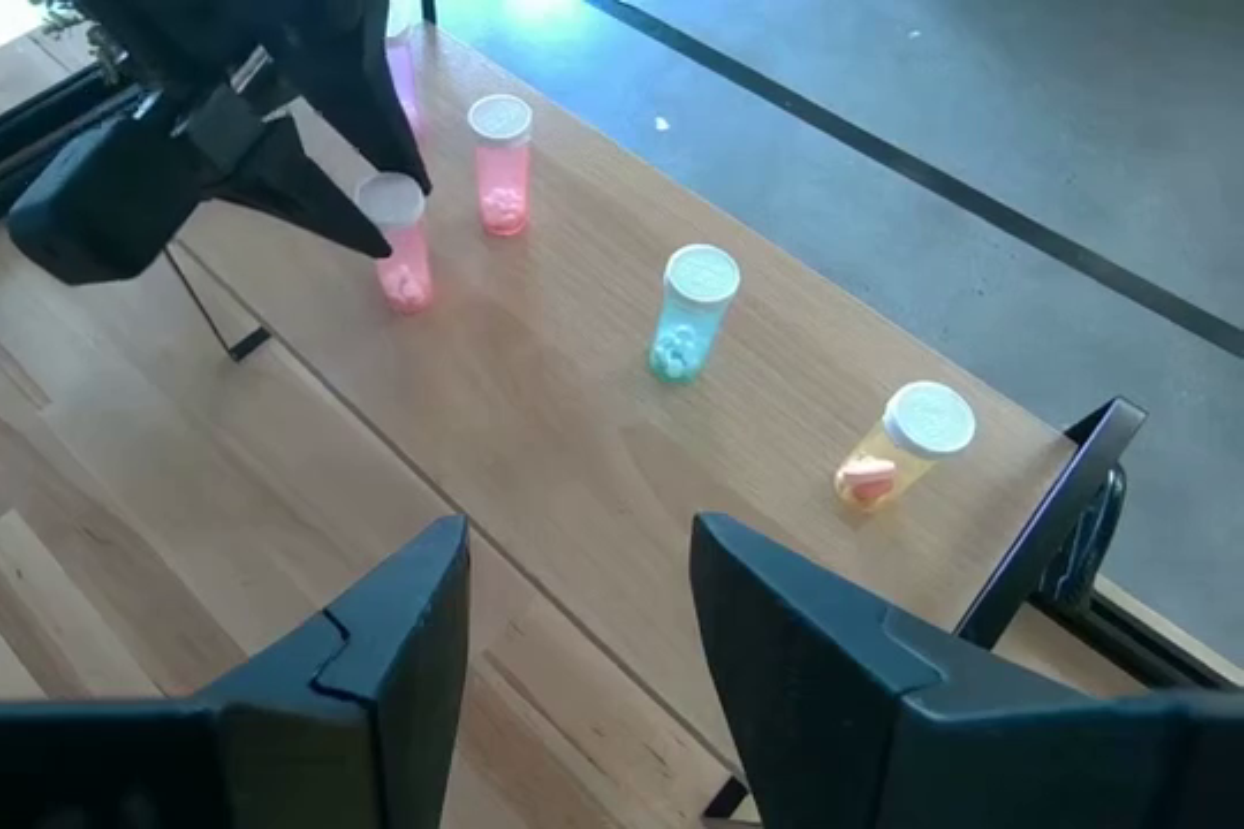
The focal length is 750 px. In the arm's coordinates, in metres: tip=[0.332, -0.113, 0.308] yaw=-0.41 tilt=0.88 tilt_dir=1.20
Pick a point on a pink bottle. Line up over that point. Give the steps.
Pink bottle: pixel (401, 242)
Going straight down, the gripper lands at: (570, 760)
Gap right in the image ≈ -0.068 m
Gap up in the image ≈ 0.179 m
Image right, in the arm's axes = (cos(yaw), sin(yaw)) = (cos(-0.41), sin(-0.41)) = (0.917, -0.399)
Image up, in the arm's axes = (-sin(yaw), cos(yaw)) = (0.399, 0.917)
Move = gap right × image right + gap up × image up = -0.068 × (0.917, -0.399) + 0.179 × (0.399, 0.917) = (0.009, 0.191) m
Goal = tip + move = (0.332, -0.113) + (0.009, 0.191) = (0.341, 0.078) m
Length of the move = √(0.009² + 0.191²) = 0.191 m
Lined up already (within 0.02 m)? 0.191 ≥ 0.02, so no
